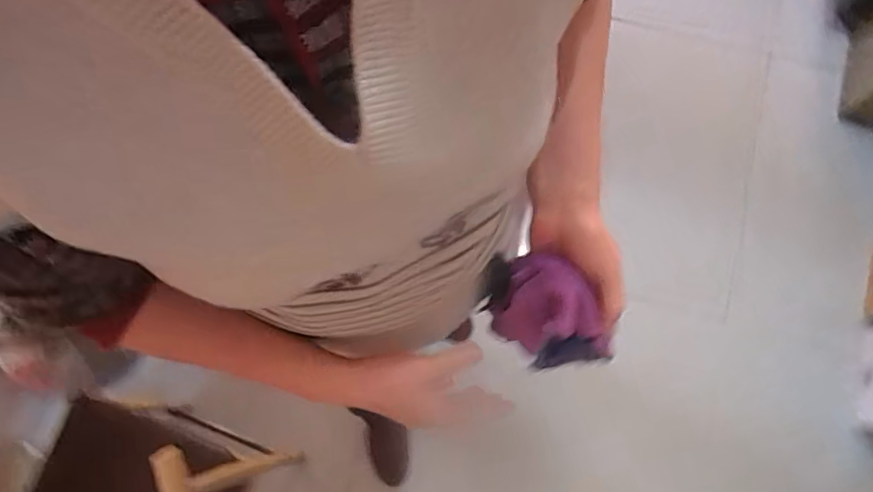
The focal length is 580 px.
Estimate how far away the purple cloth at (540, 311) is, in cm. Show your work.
Edge pixels: (482, 308), (599, 308)
True size: about 11.2 cm
Size in pixels = 599 - 482 = 117 px
Depth = focal length * true size / size in pixels = 580 * 11.2 / 117 = 55.5 cm
